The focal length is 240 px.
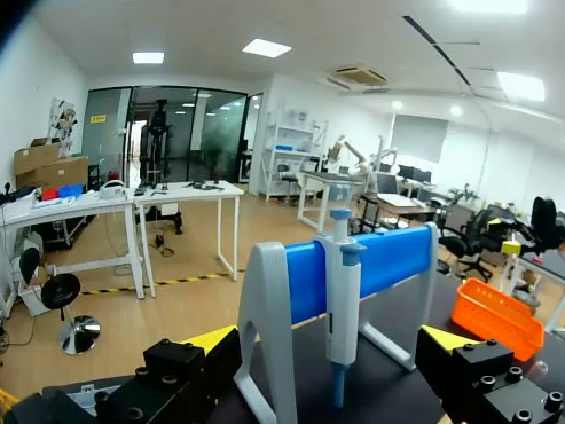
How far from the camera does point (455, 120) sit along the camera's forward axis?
4.196 m

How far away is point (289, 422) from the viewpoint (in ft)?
0.613

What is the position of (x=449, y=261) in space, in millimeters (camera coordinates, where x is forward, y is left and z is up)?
(2538, -2124, -603)

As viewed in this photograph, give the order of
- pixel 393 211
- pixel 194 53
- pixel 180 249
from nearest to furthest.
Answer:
pixel 393 211, pixel 180 249, pixel 194 53

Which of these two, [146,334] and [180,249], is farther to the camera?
[180,249]

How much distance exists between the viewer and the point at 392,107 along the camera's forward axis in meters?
4.945

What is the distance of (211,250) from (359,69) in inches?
134.37

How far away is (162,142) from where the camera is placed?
2.621m

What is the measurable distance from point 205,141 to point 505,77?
224.12 inches

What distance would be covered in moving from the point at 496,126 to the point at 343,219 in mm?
5392

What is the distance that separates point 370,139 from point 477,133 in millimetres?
2678

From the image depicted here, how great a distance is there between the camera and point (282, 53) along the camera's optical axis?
10.443 ft

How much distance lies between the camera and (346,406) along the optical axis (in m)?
0.276

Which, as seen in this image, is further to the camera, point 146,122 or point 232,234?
point 146,122

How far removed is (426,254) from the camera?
0.316 meters

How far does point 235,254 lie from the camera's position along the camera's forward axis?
73.78 inches

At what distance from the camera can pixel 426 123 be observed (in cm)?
491.1

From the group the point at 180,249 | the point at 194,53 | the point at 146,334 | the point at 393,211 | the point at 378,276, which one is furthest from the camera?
the point at 194,53

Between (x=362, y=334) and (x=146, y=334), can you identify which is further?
(x=146, y=334)

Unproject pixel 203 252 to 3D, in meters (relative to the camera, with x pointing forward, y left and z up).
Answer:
(2.377, 0.817, -0.391)

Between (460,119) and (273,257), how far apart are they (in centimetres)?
565.4

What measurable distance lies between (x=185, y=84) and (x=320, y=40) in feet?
11.065

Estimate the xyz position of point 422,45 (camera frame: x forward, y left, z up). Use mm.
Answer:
(1949, -1429, 1984)
